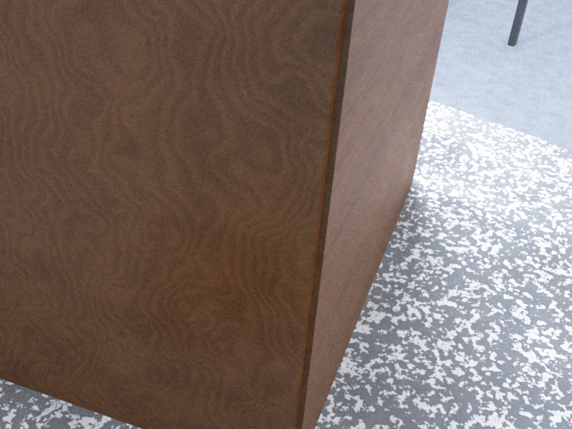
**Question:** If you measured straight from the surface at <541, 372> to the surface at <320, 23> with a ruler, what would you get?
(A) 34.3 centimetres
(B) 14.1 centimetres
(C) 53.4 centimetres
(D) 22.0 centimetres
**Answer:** (A)

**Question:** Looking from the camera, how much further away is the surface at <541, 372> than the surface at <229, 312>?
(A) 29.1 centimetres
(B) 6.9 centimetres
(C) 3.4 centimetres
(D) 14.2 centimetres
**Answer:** (D)

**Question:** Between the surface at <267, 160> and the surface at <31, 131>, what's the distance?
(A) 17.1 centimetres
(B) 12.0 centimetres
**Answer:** (B)

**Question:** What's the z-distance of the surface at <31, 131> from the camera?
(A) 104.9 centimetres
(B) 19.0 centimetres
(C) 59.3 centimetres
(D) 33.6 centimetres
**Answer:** (D)

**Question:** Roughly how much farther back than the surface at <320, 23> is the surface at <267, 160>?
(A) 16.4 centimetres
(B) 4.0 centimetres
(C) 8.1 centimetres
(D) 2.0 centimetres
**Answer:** (B)

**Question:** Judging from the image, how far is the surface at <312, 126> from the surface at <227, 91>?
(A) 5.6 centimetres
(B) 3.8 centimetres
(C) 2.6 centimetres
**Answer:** (B)

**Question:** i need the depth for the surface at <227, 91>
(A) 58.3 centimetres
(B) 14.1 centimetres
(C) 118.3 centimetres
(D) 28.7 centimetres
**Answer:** (D)

